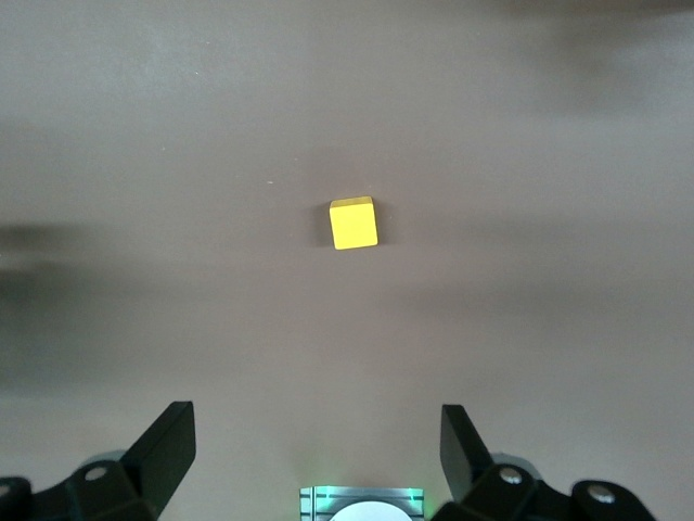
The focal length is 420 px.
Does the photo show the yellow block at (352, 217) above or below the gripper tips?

In the photo, the yellow block at (352, 217) is above the gripper tips.

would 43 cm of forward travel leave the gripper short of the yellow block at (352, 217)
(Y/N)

N

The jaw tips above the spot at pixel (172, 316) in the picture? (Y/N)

N.

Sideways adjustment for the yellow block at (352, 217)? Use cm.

About 2 cm right, I think.

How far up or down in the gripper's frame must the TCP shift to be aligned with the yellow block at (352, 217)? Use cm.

Shift 7 cm up.

